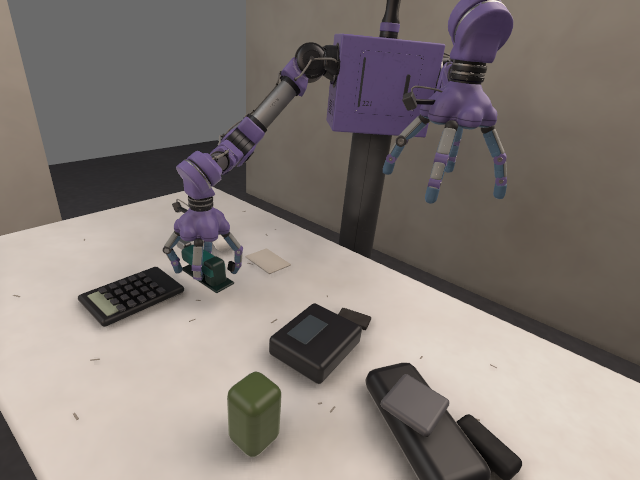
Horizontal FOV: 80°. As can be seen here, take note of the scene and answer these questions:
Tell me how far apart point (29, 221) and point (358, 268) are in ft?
6.06

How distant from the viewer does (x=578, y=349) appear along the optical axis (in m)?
2.11

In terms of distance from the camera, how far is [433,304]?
1108 mm

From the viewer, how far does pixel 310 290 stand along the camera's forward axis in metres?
1.11

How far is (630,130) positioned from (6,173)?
2989 mm

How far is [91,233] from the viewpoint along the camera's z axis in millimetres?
1296

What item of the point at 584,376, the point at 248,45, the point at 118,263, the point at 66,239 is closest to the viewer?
the point at 584,376

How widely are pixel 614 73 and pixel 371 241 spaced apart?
4.505ft

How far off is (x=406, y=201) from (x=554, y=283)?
1013 mm

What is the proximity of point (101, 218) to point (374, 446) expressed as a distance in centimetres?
123.0

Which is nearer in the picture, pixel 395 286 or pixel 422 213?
pixel 395 286

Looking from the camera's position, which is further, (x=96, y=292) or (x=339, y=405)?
(x=96, y=292)

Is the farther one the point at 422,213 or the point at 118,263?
the point at 422,213

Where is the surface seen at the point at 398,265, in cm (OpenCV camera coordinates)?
(56.7, 18.4, 275.3)

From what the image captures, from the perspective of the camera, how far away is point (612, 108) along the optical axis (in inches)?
70.29

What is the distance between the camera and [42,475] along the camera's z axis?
0.61m

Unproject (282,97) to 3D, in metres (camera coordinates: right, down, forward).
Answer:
(-0.124, -0.470, 1.255)

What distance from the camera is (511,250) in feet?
7.49

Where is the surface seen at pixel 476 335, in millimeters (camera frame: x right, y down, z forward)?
(412, 251, 1002)

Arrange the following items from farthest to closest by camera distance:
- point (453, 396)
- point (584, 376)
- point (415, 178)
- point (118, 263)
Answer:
1. point (415, 178)
2. point (118, 263)
3. point (584, 376)
4. point (453, 396)

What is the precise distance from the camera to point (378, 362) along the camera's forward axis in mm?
886

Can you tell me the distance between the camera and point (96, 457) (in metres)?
0.64

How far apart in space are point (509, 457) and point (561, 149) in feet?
5.90
